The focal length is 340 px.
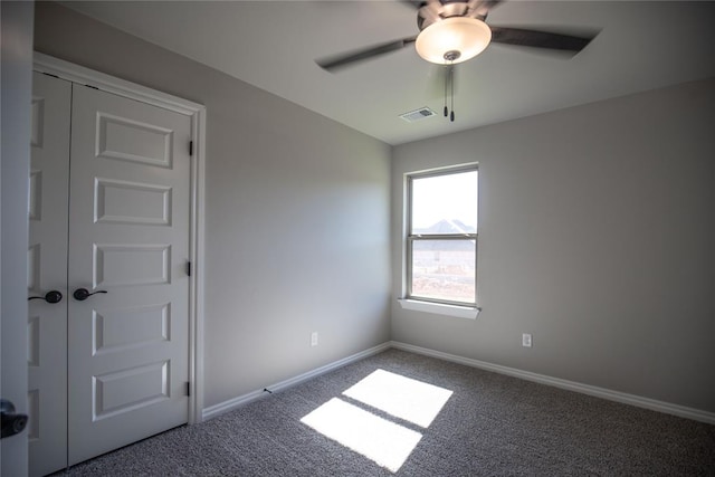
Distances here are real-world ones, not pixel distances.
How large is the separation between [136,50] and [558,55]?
2.44 metres

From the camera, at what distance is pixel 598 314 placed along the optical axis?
289cm

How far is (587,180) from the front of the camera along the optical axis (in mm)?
2951

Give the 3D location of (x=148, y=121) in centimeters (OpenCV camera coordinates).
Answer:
(-133, -74, 215)

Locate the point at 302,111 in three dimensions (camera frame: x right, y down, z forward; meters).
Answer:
(-0.51, -1.17, 3.11)

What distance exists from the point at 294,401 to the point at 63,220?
77.7 inches

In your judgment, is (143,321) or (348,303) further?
(348,303)

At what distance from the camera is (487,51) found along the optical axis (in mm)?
2217

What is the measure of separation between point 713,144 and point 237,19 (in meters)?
3.35

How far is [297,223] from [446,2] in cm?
204

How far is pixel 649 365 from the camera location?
2678 millimetres

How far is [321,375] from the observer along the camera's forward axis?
3.22 m

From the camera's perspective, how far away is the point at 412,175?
13.7 ft

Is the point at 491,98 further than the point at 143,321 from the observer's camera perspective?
Yes

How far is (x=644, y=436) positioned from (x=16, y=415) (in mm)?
3195

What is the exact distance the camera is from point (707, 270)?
247 centimetres

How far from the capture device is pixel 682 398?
255cm

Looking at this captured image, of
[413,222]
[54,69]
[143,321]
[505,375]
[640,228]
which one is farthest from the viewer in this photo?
[413,222]

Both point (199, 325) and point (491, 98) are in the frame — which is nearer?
point (199, 325)

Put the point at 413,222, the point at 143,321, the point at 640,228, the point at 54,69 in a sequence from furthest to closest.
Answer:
the point at 413,222 > the point at 640,228 > the point at 143,321 > the point at 54,69

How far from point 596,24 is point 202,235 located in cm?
274

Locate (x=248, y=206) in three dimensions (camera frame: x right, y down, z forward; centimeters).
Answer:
(-86, -26, 269)

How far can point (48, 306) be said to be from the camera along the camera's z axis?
1.80 metres
